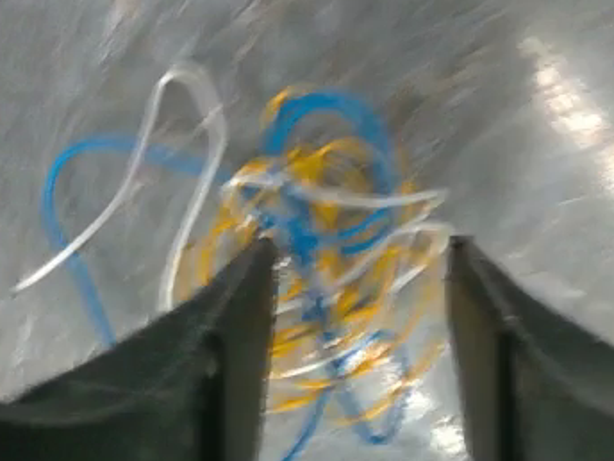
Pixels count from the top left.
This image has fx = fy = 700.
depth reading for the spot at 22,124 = 0.21 meters.
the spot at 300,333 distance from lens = 0.21 meters.
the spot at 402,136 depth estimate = 0.19 meters.
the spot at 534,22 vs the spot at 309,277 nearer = The spot at 534,22.
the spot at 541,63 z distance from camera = 0.17 meters.
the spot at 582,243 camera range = 0.19 meters.
